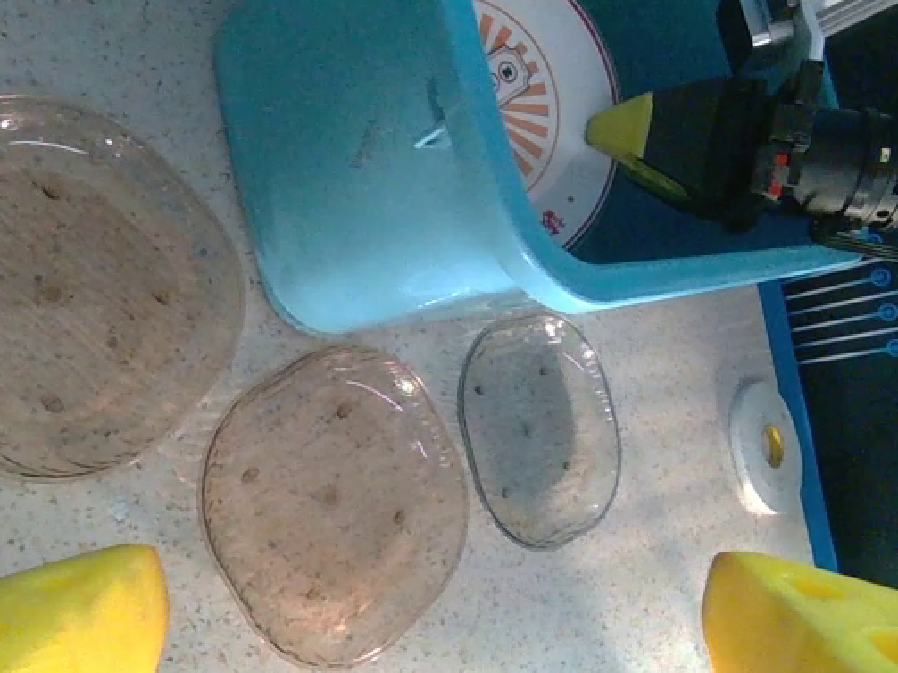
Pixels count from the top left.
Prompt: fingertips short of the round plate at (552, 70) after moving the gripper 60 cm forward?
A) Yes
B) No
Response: B

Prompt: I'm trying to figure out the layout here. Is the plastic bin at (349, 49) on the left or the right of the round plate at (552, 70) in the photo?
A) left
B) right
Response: A

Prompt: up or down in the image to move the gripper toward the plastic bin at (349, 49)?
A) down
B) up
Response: B

